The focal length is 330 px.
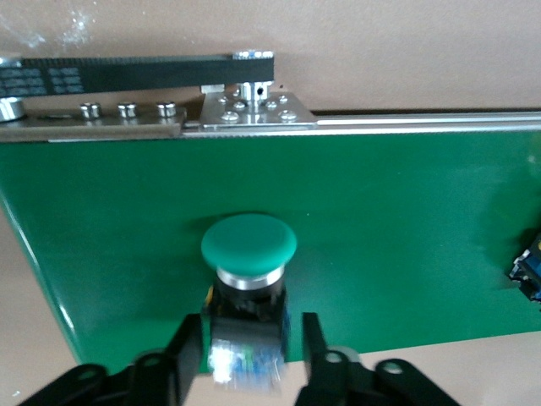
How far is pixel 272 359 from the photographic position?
14.2cm

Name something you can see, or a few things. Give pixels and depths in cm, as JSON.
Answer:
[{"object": "green button", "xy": [248, 239], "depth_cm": 14.3}]

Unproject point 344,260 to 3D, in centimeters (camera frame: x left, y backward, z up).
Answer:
(-3.7, -17.2, -2.8)

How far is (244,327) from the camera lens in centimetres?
14.2

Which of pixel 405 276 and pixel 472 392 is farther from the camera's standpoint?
pixel 472 392

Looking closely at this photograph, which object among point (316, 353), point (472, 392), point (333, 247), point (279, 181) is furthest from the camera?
point (472, 392)

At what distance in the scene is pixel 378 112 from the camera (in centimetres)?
20.9

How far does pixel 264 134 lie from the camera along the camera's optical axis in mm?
133

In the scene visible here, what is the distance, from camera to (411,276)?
184 mm

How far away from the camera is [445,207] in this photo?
0.164m

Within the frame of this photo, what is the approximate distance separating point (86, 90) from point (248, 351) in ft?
0.411

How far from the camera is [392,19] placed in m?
0.182

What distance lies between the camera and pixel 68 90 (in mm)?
122

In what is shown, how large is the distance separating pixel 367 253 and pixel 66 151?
5.68 inches

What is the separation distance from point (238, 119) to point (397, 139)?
69 millimetres

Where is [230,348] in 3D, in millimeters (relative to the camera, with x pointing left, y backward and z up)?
(19, -144, -63)

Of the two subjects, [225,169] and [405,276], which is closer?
[225,169]

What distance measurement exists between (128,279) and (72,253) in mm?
28
